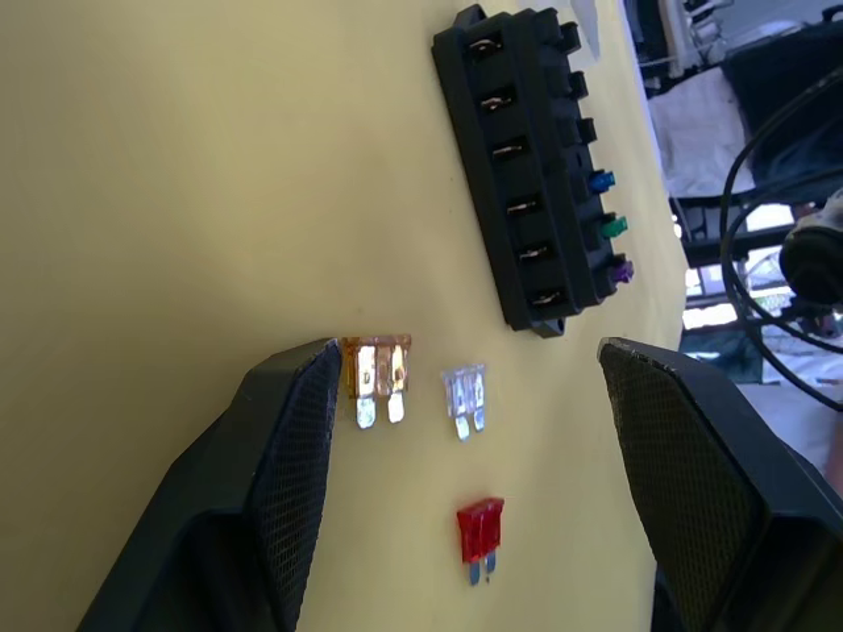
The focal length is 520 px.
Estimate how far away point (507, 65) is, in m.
0.153
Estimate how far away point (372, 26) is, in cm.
13.5
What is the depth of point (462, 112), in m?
0.160
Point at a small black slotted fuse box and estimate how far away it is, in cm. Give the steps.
Location: (510, 86)
Edges: (468, 182), (588, 152)
Apparent size = sqrt((588 - 468)^2 + (182 - 152)^2) = 124 px
Actual size ≈ 3.9 cm
Depth = focal length * actual size / apparent size = 520 * 3.9 / 124 = 16.4 cm
